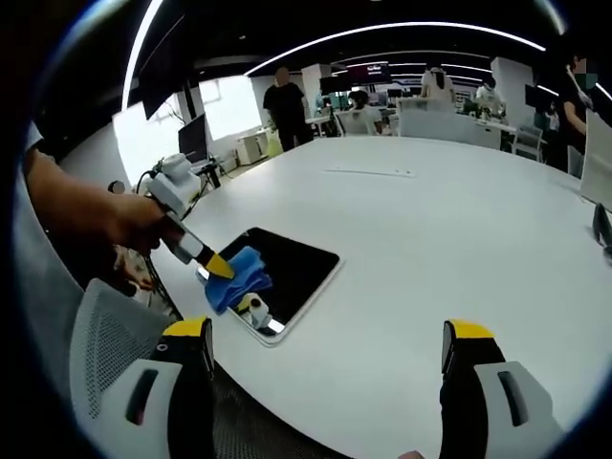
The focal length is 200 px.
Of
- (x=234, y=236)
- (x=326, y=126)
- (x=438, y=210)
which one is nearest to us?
(x=438, y=210)

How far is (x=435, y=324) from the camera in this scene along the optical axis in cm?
18.0

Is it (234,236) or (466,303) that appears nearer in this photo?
(466,303)

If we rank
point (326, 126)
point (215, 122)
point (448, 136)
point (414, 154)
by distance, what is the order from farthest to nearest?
point (215, 122), point (326, 126), point (448, 136), point (414, 154)

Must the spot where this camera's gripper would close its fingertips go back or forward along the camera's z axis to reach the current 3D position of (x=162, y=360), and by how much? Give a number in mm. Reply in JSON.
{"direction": "back", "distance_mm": 72}

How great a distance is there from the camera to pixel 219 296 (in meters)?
0.260

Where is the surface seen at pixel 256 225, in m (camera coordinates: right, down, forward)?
(-0.124, -0.018, 0.429)

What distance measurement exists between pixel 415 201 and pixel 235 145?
16.165 ft

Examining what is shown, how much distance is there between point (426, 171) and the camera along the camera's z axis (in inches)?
20.40

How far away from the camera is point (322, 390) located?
0.496 ft

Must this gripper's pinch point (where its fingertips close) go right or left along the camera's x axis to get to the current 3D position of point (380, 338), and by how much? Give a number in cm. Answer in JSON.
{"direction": "right", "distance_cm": 6.0}

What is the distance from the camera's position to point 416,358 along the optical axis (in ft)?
0.514

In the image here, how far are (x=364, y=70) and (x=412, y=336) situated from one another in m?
3.605

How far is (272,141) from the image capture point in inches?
138.84

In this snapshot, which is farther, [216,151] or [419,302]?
[216,151]

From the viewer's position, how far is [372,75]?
240.0 cm

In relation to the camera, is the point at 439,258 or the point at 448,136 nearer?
the point at 439,258

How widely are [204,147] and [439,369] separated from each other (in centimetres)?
106.1

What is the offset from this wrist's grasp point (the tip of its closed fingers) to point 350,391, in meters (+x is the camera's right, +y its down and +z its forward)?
(0.024, 0.094, 0.018)

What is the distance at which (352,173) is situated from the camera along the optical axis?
22.86 inches

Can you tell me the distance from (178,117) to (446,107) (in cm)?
459.3

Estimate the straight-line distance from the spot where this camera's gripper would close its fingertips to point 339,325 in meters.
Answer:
0.098

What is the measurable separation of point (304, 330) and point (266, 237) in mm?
213

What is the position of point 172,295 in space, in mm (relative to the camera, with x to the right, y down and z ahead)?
(-266, 116, 300)

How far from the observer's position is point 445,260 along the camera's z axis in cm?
25.0

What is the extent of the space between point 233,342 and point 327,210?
0.306 metres

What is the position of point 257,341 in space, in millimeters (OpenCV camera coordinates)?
(-66, 128, 207)
